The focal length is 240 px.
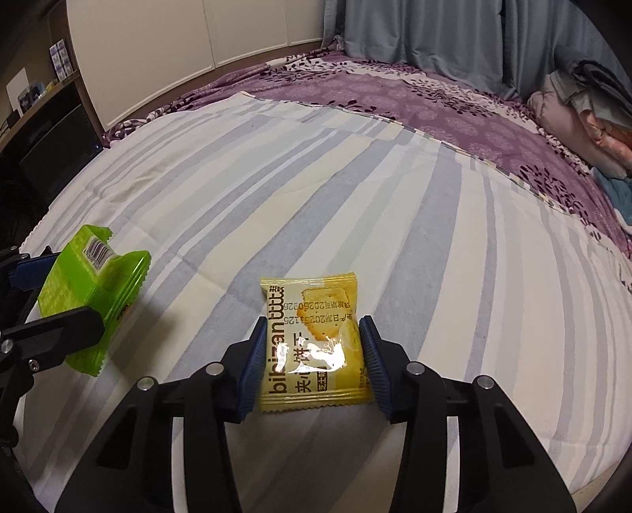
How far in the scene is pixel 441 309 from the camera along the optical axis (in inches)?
5.15

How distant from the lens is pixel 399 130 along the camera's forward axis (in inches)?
16.21

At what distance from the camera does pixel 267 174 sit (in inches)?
8.73

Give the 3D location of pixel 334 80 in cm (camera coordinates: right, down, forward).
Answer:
(6.3, -59.4, 64.1)

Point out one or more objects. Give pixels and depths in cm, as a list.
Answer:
- yellow biscuit packet (314, 336): 10.6 cm

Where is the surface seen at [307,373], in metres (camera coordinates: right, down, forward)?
(-0.004, 0.049, 0.096)

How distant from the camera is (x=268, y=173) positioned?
0.731 ft

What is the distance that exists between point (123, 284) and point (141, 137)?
455 millimetres

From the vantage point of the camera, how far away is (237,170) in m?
0.230

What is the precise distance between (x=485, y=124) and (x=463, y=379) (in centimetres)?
74.3

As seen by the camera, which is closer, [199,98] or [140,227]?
[140,227]

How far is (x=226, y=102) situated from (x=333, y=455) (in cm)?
71.5

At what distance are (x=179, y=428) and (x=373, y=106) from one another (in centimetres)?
66.3

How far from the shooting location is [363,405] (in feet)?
0.336

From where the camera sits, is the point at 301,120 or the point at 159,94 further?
the point at 159,94

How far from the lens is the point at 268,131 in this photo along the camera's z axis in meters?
0.292

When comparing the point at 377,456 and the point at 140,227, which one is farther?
the point at 140,227

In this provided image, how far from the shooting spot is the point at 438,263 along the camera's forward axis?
0.152 m
